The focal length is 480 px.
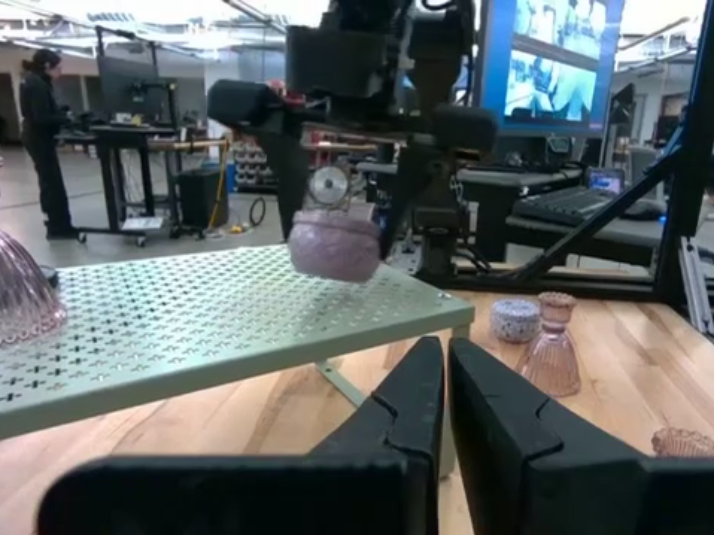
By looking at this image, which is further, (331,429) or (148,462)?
(331,429)

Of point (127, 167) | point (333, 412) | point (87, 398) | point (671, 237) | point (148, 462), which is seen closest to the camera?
point (148, 462)

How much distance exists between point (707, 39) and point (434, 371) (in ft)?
2.42

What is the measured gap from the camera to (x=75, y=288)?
324mm

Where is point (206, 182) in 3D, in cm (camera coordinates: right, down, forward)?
(-110.3, -62.8, 369.1)

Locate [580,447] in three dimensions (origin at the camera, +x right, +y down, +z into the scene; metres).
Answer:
(0.028, 0.023, 0.057)

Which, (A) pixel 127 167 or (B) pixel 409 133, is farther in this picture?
(A) pixel 127 167

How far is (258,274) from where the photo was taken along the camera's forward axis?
342 mm

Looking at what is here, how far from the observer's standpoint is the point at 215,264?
362 millimetres

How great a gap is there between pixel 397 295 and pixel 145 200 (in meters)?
3.81

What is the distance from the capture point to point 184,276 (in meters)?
0.34

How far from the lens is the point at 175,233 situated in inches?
147.97

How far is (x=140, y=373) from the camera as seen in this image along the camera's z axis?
0.22 meters

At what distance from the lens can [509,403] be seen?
71mm

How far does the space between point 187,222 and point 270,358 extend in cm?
378.5

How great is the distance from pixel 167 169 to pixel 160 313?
3746 millimetres

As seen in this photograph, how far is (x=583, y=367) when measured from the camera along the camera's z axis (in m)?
0.52

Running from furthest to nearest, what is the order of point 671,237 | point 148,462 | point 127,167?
1. point 127,167
2. point 671,237
3. point 148,462

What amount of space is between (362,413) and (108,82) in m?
4.48

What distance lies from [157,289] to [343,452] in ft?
0.95

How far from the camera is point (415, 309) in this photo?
294 millimetres

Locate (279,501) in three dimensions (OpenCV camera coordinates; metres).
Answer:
(-0.006, 0.018, 0.037)

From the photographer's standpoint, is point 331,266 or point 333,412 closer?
point 331,266
